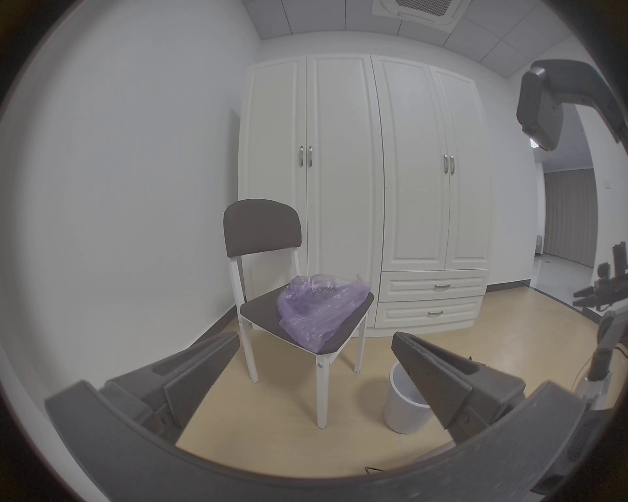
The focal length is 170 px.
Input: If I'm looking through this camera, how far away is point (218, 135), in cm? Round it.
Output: 91 cm.
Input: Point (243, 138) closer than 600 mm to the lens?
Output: No.
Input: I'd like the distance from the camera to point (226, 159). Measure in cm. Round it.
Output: 104 cm.
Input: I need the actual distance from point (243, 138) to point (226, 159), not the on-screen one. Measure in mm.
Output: 307 mm.
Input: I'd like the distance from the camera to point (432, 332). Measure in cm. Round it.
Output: 92 cm.
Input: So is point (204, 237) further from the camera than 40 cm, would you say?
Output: Yes.
